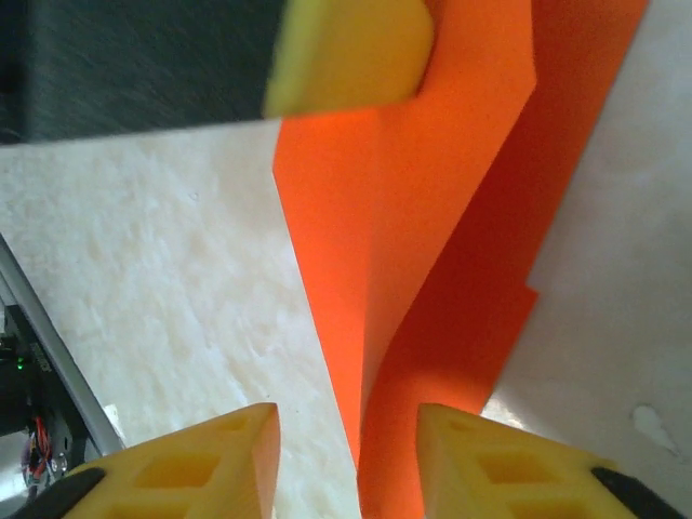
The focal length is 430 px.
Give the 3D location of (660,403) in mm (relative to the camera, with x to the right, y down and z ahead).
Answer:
(63, 28, 84)

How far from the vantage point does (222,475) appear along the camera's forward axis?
0.063 m

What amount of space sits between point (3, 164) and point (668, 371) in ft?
1.763

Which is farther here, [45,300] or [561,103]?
[45,300]

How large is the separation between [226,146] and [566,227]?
0.132 metres

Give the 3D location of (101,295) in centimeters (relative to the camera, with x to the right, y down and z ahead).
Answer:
(-15.8, 2.0, 27.2)

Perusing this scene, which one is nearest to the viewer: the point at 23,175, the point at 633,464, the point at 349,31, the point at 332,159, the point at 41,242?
the point at 349,31

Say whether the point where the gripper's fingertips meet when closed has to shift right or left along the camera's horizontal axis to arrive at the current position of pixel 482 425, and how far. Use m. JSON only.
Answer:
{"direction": "right", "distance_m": 0.025}

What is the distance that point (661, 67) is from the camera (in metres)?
0.080

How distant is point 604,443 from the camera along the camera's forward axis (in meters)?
0.091

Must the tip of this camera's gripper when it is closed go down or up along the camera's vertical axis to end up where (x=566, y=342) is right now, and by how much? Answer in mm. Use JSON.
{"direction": "up", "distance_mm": 18}

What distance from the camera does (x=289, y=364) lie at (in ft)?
0.514

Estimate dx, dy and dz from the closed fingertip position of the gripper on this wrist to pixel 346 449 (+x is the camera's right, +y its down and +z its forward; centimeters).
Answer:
(-0.1, 2.6, 4.8)

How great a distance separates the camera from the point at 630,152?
0.084 m

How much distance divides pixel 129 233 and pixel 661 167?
241 mm

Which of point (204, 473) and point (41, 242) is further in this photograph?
point (41, 242)

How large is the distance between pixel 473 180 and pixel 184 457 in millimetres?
75

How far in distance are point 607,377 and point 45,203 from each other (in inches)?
15.47

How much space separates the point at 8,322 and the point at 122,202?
0.925ft

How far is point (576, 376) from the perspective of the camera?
94 mm

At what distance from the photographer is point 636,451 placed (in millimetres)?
87

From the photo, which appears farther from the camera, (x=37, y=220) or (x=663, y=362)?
(x=37, y=220)

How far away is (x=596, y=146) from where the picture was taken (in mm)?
88

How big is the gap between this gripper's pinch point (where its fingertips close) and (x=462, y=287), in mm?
43

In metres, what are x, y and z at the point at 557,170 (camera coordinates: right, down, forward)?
(0.046, -0.021, 0.092)

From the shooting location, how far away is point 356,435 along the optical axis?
0.137 m

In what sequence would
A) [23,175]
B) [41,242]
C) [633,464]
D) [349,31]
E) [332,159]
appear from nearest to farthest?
[349,31] < [633,464] < [332,159] < [41,242] < [23,175]
